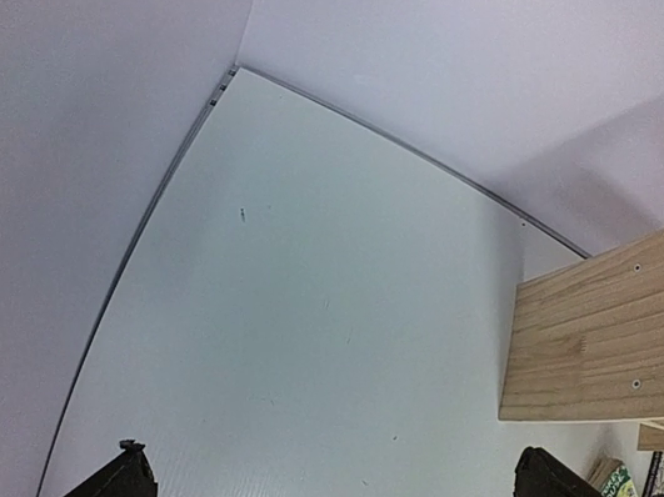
estimated 3D distance, pixel (487, 274) to pixel (54, 239) (millimetres)	518
distance from camera to pixel (168, 26) (millimetres)	270
camera range to pixel (65, 189) (millimetres)	229
depth of pixel (487, 274) (millimetres)	568
pixel (54, 239) distance to camera (millimetres)	236
